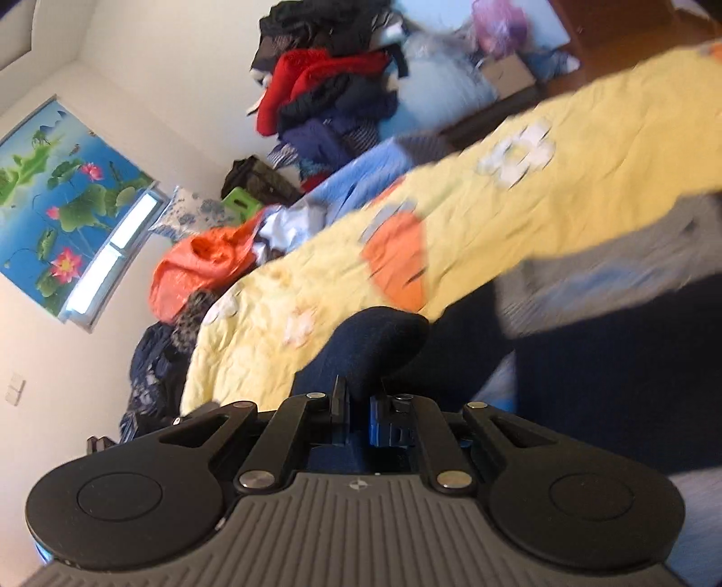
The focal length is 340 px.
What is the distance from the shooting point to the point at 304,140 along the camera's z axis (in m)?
1.31

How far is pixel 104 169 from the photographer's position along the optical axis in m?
1.74

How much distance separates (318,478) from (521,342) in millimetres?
201

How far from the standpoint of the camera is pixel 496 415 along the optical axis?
0.277 feet

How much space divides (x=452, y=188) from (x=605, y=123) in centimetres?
20.5

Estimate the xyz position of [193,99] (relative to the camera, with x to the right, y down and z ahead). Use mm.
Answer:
(-1210, -1507, 1937)

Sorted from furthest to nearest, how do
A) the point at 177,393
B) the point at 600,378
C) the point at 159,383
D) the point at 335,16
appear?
the point at 335,16 > the point at 159,383 > the point at 177,393 > the point at 600,378

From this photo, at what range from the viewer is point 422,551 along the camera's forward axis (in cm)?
4.0

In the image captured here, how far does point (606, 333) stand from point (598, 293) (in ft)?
0.13

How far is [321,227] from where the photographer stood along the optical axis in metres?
0.68

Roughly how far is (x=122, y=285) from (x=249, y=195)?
1048 millimetres

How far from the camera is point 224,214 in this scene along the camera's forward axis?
2.06 meters

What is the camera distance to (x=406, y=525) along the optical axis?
0.04 meters

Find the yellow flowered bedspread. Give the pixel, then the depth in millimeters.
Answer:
[585,181], 239 millimeters

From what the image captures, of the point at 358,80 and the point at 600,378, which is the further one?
the point at 358,80

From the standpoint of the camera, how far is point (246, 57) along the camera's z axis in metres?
1.66

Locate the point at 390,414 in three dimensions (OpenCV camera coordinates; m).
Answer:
(0.010, 0.034, 0.100)

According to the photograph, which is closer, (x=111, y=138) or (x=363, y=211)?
(x=363, y=211)

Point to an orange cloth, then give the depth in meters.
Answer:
[204, 266], 0.779 meters
